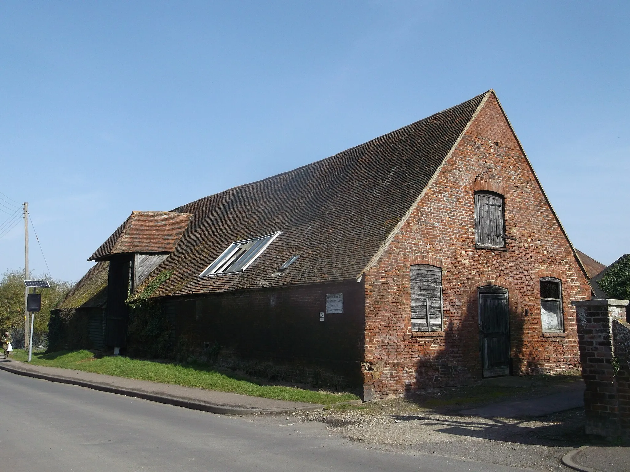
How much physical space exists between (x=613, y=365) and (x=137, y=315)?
18895mm

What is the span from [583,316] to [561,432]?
6.83 feet

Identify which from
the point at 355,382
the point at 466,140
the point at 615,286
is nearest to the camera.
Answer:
the point at 355,382

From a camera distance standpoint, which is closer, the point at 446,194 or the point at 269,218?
the point at 446,194

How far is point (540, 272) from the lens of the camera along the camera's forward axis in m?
16.8

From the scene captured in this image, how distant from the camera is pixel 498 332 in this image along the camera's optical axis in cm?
1549

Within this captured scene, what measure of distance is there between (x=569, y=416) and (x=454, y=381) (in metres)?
3.80

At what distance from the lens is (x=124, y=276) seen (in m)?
24.5

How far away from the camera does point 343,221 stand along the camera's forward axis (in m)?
16.0

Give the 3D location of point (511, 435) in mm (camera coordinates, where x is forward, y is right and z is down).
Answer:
(9242, 3320, 3372)

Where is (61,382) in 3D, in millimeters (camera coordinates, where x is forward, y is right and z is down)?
(18969, -8790, 5097)

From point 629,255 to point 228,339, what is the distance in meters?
14.4

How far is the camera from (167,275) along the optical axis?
2250cm

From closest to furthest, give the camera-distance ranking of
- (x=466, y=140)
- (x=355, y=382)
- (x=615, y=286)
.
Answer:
(x=355, y=382)
(x=466, y=140)
(x=615, y=286)

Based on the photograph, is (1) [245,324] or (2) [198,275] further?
(2) [198,275]

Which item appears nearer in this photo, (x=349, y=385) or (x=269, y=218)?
(x=349, y=385)

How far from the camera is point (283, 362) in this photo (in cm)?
1539

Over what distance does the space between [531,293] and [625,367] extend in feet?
27.7

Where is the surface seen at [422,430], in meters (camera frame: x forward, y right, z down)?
(9.76, 1.91, 3.47)

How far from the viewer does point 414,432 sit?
9.53 m

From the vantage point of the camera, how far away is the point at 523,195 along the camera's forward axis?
55.2ft

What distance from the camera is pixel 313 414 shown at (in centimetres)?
1142

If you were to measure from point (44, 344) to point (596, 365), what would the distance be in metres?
42.4
